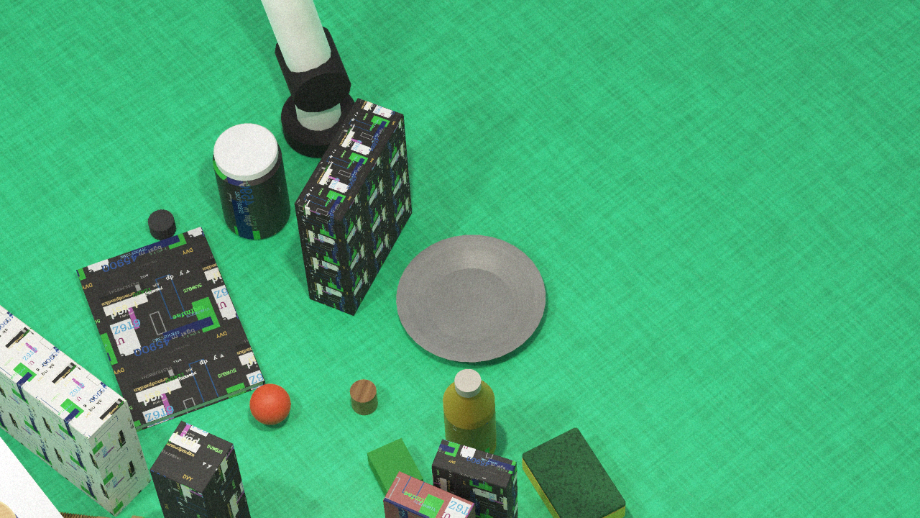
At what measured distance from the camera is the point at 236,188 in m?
2.800

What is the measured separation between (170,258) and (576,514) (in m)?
0.616

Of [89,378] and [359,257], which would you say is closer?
[89,378]

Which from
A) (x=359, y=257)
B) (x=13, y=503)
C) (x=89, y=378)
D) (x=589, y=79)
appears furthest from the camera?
(x=589, y=79)

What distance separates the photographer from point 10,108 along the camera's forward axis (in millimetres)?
3022

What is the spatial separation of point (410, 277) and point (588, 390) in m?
0.264

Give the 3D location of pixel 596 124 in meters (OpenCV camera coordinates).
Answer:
(0.175, -0.172, 2.980)

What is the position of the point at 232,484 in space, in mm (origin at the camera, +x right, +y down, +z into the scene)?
(-253, 250, 2573)

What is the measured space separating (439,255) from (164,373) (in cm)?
36.8

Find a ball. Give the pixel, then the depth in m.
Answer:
(270,404), 2.720 m

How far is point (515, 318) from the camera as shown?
281.8cm

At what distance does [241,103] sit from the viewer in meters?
3.016

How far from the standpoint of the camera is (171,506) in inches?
101.14

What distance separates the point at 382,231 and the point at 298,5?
0.295 metres

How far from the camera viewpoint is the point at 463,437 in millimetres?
2664

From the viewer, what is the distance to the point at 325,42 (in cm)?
282.6

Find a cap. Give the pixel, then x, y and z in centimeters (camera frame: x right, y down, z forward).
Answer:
(162, 224), at (-37.2, -4.3, 289.1)

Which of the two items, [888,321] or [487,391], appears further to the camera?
[888,321]

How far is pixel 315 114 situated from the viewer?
2915 millimetres
